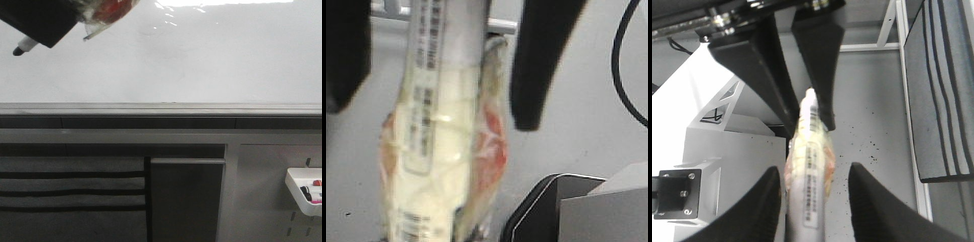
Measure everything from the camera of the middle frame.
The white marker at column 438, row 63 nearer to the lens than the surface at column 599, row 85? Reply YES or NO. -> YES
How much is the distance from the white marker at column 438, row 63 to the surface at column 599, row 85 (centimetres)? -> approximately 119cm
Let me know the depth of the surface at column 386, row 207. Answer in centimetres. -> approximately 10cm
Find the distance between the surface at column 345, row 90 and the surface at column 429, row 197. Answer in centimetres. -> approximately 3cm
